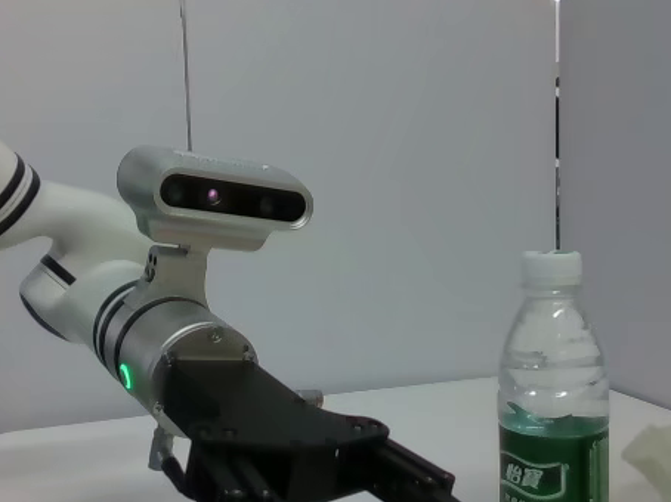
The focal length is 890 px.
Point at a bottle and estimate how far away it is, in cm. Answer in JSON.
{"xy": [554, 383], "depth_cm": 47.8}
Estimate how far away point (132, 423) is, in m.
0.827
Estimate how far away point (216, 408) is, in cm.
38.3
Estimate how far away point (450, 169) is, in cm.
94.3
